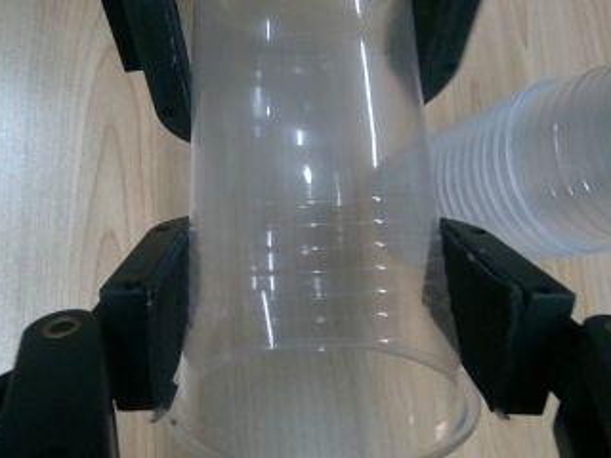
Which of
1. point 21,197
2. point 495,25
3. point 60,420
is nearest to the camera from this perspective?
point 60,420

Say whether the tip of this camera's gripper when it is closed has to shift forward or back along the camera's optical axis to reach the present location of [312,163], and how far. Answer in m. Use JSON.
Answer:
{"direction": "back", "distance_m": 0.026}

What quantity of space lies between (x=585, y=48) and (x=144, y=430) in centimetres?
39.8

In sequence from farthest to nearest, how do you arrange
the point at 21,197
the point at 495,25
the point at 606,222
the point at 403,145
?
the point at 495,25, the point at 21,197, the point at 606,222, the point at 403,145

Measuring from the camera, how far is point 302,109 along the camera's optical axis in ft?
0.288

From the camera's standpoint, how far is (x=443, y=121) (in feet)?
0.872

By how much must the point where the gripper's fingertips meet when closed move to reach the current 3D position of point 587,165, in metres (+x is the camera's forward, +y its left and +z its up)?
(0.025, -0.089, 0.029)

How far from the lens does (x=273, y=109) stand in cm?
8.7

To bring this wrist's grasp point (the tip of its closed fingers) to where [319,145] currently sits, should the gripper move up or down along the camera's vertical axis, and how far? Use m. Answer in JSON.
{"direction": "up", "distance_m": 0.026}

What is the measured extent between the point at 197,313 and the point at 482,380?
0.191 feet

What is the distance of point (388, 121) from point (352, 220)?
0.078 ft

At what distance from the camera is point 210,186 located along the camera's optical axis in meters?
0.088

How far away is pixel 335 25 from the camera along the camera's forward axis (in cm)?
8.9

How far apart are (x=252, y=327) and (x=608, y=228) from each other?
0.423 feet

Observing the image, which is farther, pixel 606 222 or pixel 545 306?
pixel 606 222

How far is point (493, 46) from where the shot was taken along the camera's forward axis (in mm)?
294

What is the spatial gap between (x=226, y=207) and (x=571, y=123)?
120 mm

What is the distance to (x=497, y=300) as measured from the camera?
0.256 ft

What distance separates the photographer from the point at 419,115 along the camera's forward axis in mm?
96

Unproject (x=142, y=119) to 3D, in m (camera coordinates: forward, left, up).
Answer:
(0.189, 0.077, 0.052)

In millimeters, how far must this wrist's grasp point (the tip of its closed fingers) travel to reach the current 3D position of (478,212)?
91

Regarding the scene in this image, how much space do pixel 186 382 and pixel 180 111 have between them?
5.8cm

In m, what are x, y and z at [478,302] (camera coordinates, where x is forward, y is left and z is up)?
(0.084, -0.034, -0.014)

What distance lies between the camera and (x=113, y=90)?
0.185 metres

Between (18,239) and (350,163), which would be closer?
(350,163)

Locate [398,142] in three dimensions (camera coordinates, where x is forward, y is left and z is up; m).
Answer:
(0.092, -0.020, 0.019)

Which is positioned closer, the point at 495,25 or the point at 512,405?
the point at 512,405
